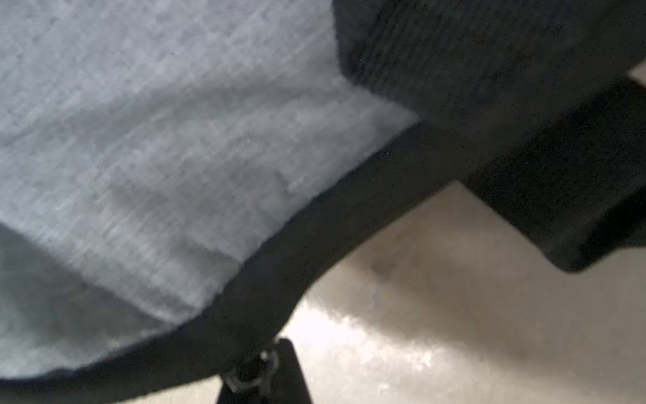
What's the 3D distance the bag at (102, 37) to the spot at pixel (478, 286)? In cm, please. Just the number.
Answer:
11.6
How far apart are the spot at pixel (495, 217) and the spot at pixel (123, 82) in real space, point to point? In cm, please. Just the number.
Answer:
10.5
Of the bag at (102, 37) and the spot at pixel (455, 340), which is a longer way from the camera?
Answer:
spot at pixel (455, 340)
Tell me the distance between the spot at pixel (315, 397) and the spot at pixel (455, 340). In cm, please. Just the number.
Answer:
5.0
